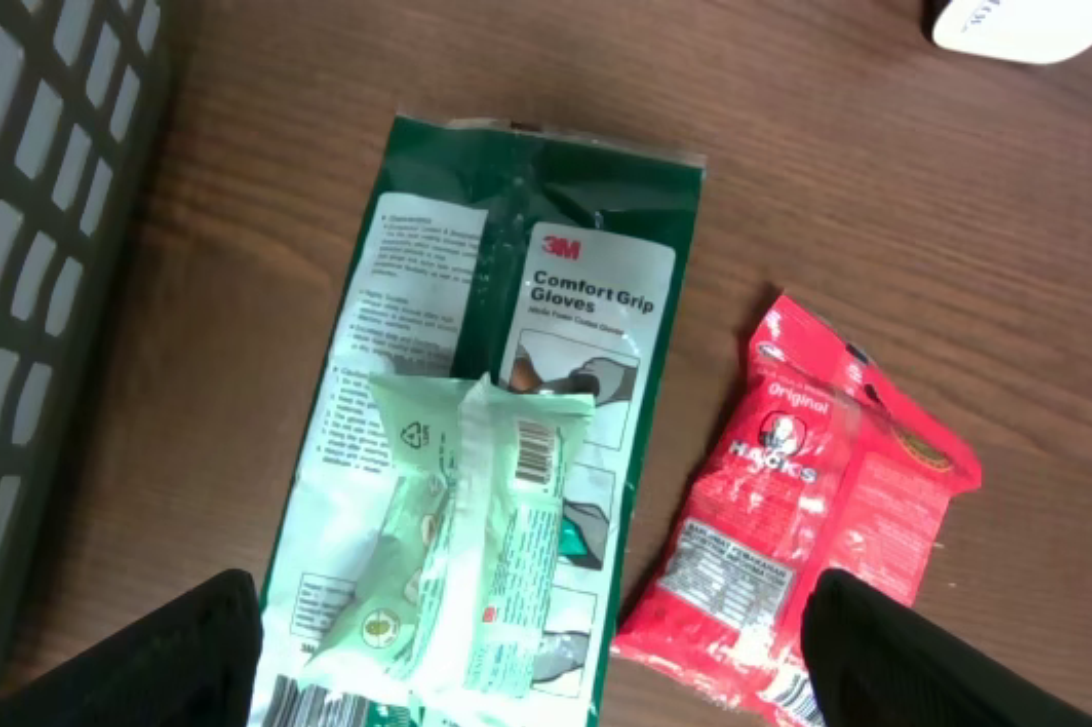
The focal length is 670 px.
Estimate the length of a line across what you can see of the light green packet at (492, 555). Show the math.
Physical size ≈ 6.8 cm
Endpoints: (380, 530), (554, 570)
Size in pixels = √((554 - 380)² + (570 - 530)²) = 179 px
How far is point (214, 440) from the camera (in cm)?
26.6
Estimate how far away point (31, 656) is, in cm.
24.5
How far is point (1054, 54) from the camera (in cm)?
34.7
